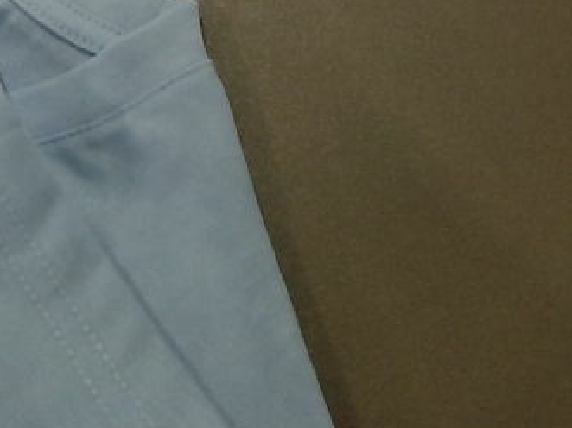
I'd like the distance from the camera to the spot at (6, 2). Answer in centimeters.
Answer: 21.3 cm.
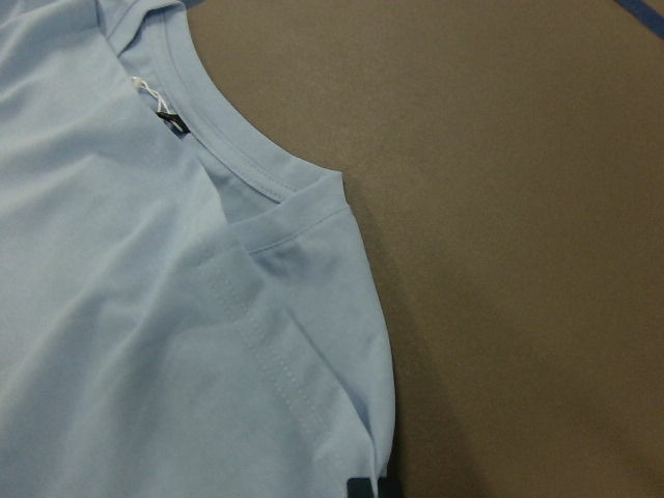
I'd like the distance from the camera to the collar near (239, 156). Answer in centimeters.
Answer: 23.4 cm.
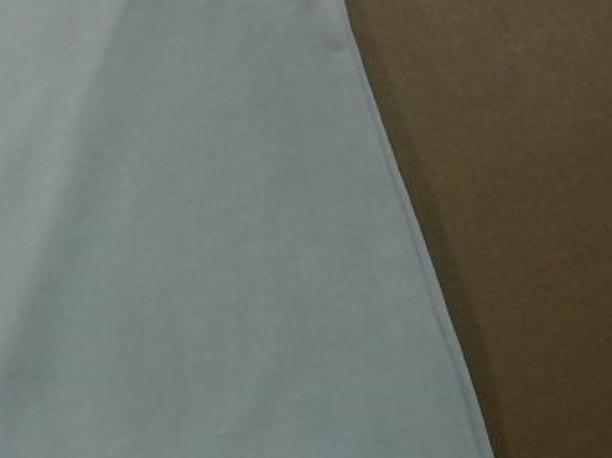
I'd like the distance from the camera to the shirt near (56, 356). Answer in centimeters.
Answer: 29.3 cm.
